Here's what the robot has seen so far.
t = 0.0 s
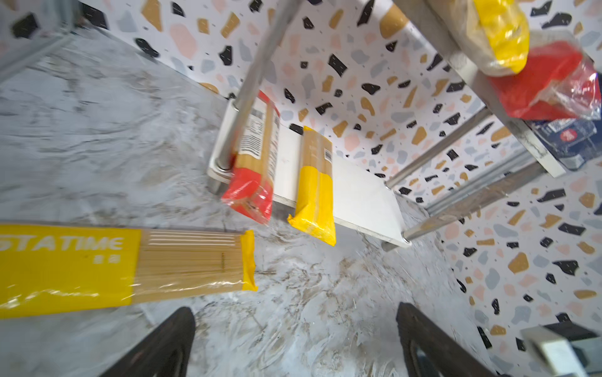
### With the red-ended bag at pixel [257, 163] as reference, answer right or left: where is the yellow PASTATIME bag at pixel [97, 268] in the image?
Left.

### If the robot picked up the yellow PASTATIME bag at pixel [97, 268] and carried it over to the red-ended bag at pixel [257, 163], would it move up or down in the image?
Up.

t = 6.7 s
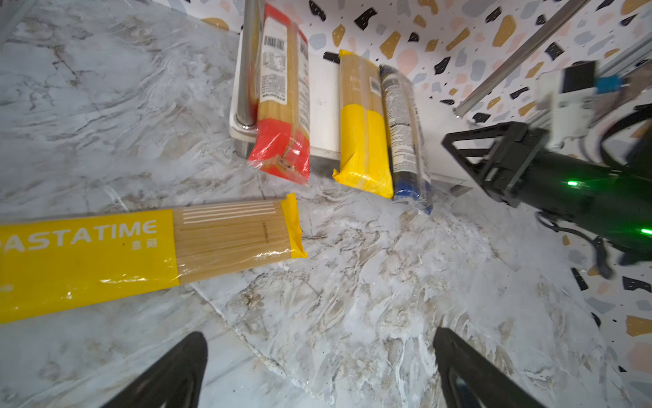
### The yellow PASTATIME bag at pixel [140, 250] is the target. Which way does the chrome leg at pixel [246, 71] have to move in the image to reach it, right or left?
Left.

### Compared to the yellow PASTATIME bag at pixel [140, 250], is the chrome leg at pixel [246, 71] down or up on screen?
Up.

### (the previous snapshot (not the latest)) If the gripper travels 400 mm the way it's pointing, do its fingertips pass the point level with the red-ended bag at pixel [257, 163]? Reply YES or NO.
YES.

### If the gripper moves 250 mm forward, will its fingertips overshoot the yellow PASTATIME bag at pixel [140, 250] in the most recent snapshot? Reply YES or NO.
YES.

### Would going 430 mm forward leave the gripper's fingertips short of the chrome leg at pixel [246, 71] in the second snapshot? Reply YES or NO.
NO.

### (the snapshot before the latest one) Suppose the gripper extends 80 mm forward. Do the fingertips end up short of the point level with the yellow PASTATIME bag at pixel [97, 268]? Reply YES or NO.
YES.

